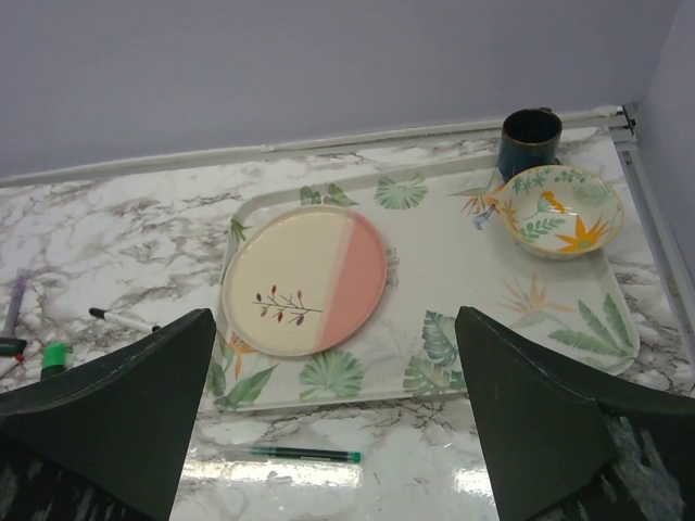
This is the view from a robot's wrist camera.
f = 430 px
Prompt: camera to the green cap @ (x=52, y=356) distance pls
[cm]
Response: 54.1 centimetres

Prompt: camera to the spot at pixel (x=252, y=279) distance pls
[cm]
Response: 53.9 centimetres

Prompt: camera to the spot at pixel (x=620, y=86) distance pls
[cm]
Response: 57.1 centimetres

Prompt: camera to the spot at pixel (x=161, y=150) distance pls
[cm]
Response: 74.4 centimetres

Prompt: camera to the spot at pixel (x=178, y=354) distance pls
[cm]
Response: 12.1 centimetres

